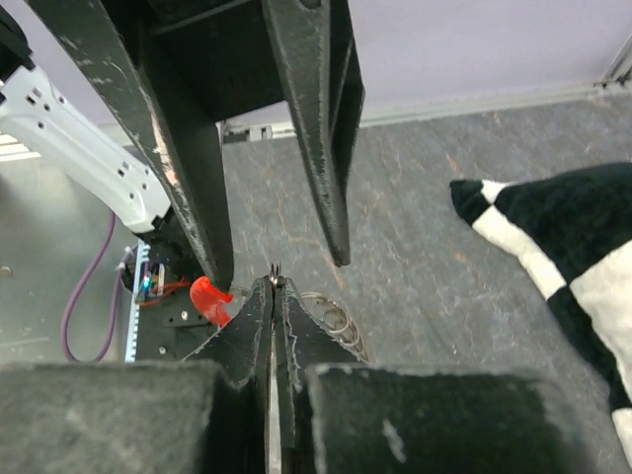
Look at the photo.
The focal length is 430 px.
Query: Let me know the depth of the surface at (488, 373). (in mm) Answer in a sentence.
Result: Measured from the camera, the surface at (488, 373) is 35mm away.
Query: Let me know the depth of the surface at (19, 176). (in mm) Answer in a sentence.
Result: Measured from the camera, the surface at (19, 176) is 706mm away.
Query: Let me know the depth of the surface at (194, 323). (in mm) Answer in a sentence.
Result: Measured from the camera, the surface at (194, 323) is 556mm away.
